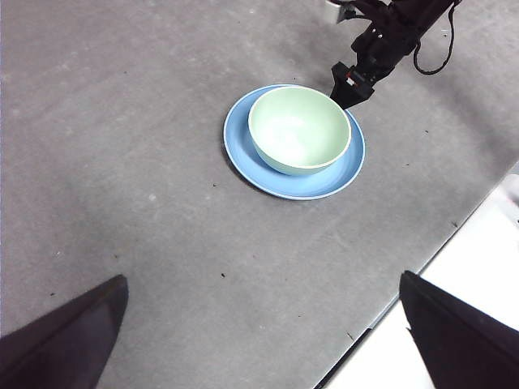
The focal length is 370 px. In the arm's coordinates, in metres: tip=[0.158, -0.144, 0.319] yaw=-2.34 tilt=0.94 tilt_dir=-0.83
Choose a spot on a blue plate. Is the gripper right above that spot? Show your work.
Blue plate: pixel (318, 185)
Where the gripper would land: (242, 388)
Gap right in the image ≈ 0.096 m
Gap up in the image ≈ 0.243 m
Image right, in the arm's axes = (cos(yaw), sin(yaw)) = (cos(-2.34), sin(-2.34)) = (-0.696, -0.718)
Image up, in the arm's axes = (-sin(yaw), cos(yaw)) = (0.718, -0.696)
Move = gap right · image right + gap up · image up = 0.096 · (-0.696, -0.718) + 0.243 · (0.718, -0.696) = (0.108, -0.238) m
New position = tip + move = (0.158, -0.144) + (0.108, -0.238) = (0.266, -0.382) m
Distance to move = √(0.108² + (-0.238)²) = 0.261 m
Lined up (within 0.02 m)? 0.261 ≥ 0.02, so no
